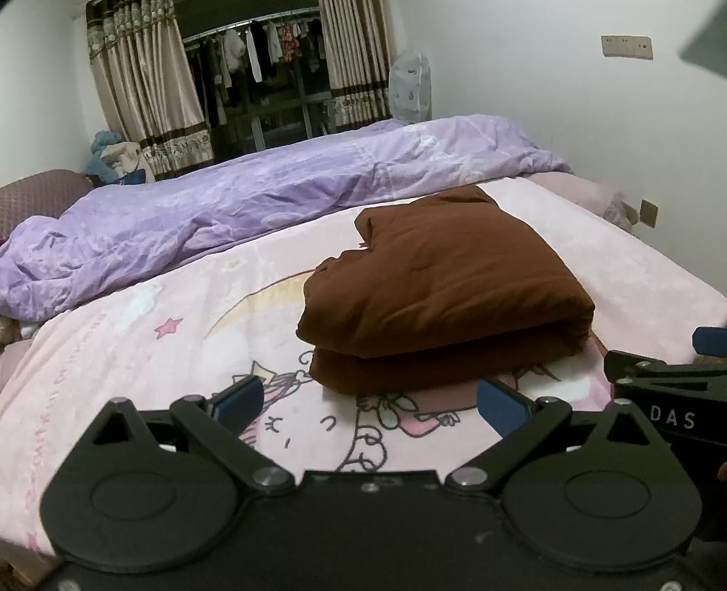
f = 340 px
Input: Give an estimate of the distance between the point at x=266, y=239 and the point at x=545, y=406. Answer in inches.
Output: approx. 25.4 in
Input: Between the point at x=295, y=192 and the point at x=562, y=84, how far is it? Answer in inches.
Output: approx. 51.1 in
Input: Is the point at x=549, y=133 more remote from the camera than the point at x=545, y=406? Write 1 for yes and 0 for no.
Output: 1
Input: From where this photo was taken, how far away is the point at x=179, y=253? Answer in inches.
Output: approx. 25.6 in
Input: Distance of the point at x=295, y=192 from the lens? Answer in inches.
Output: approx. 28.7 in
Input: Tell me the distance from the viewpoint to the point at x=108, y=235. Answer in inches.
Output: approx. 29.1 in
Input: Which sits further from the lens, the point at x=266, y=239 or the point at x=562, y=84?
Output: the point at x=562, y=84
